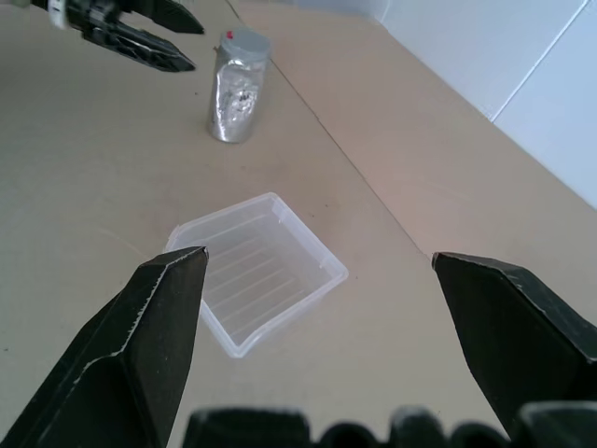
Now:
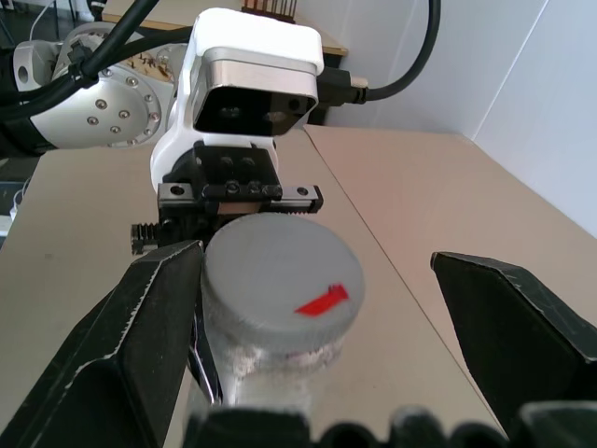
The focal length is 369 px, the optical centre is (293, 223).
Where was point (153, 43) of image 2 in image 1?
out of view
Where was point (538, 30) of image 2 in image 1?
out of view
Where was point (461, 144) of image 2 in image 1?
[372, 27]
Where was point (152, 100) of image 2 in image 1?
out of view
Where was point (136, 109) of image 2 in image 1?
out of view
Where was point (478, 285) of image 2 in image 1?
on the gripper
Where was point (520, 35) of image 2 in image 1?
out of view
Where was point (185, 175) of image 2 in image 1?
out of view
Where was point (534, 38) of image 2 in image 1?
out of view
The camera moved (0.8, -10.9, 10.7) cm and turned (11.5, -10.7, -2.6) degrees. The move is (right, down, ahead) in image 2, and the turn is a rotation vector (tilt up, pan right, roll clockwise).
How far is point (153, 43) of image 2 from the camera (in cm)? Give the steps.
Same point in image 1: out of view, so can't triangulate
Estimated depth: about 16.0 cm
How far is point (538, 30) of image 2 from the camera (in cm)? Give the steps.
Same point in image 1: out of view, so can't triangulate
Estimated depth: about 69.6 cm
